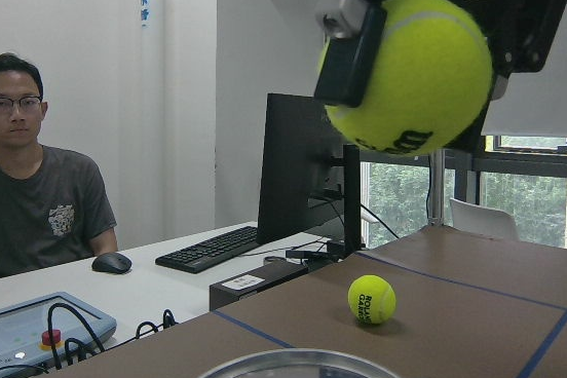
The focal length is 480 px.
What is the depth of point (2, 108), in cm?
128.5
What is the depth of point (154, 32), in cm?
246.4
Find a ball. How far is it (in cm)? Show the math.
Position in the image: (428, 84)
Edges: (381, 151), (458, 8)
Size in pixels = sqrt((458 - 381)^2 + (151 - 8)^2) = 162 px
Actual size: about 6.1 cm
Depth = focal length * actual size / size in pixels = 480 * 6.1 / 162 = 18.1 cm
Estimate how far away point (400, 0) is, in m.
0.17
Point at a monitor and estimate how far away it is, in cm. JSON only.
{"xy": [310, 165], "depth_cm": 112.6}
